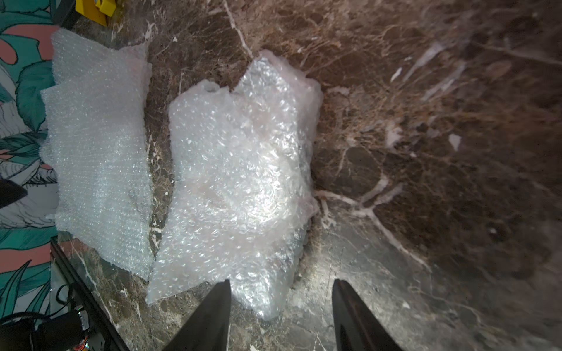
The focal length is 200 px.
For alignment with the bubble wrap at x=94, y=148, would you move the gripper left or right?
Left
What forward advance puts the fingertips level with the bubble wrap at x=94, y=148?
26.7 centimetres
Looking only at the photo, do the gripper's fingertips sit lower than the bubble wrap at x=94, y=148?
Yes
